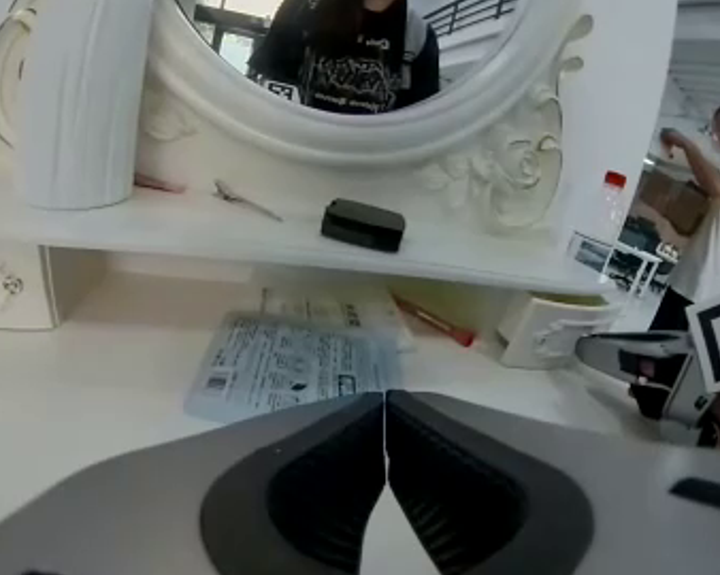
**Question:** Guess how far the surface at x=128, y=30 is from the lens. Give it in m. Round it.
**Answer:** 0.15

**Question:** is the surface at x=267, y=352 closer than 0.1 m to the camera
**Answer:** no

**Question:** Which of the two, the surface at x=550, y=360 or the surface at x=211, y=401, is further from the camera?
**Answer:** surface at x=550, y=360

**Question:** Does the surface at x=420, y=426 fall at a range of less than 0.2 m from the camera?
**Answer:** yes

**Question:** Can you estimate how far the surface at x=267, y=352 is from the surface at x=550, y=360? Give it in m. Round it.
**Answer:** 0.28

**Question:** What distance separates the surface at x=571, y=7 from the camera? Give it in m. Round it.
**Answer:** 0.25

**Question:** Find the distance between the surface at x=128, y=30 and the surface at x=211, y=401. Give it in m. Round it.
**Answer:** 0.25

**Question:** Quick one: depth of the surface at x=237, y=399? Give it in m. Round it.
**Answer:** 0.20

